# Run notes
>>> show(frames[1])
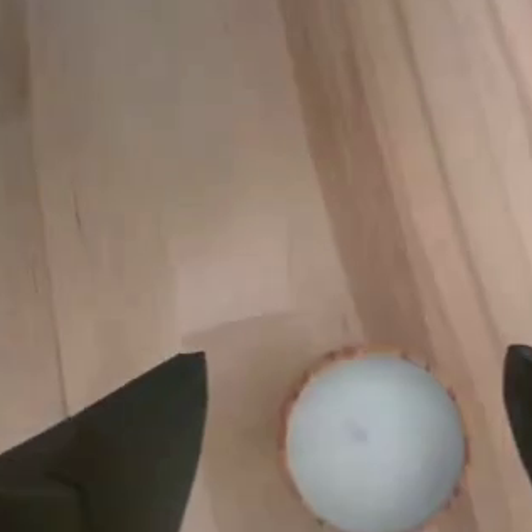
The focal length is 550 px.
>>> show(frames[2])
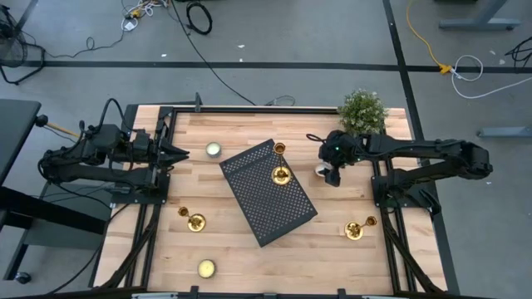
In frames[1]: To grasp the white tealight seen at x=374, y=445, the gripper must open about 2.3 in.
